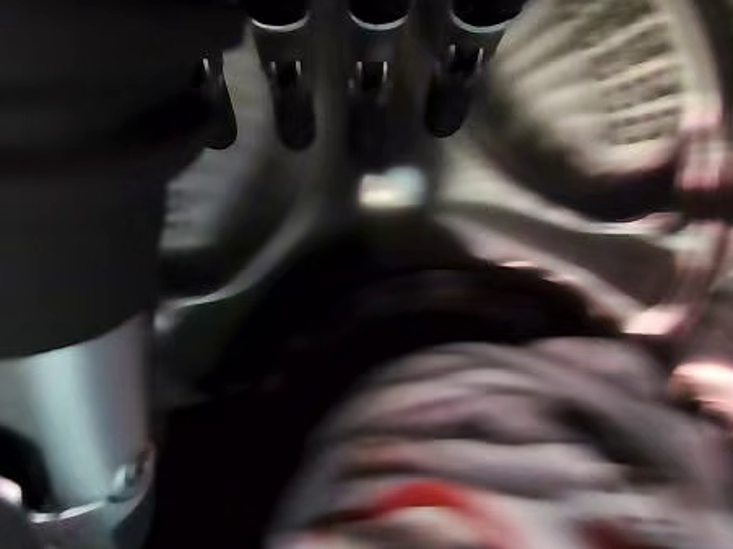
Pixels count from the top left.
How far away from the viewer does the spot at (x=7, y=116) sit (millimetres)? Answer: 45 millimetres
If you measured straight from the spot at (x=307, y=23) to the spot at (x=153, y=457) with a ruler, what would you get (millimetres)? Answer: 95 millimetres
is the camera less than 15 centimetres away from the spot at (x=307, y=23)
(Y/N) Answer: Y
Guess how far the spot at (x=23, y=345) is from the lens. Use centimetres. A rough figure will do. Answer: 6 centimetres
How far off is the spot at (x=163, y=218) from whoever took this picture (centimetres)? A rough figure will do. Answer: 7 centimetres
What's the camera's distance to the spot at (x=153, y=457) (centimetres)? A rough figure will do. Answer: 9 centimetres
